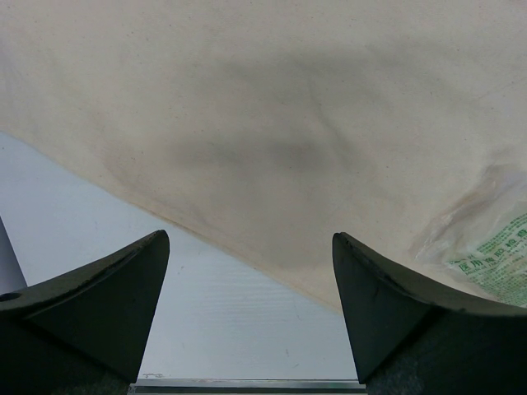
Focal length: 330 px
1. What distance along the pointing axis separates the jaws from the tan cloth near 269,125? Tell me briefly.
97 mm forward.
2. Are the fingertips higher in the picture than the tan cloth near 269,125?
No.
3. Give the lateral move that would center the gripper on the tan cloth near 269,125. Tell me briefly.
My estimate is 9 mm to the right.
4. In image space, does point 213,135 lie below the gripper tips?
No.
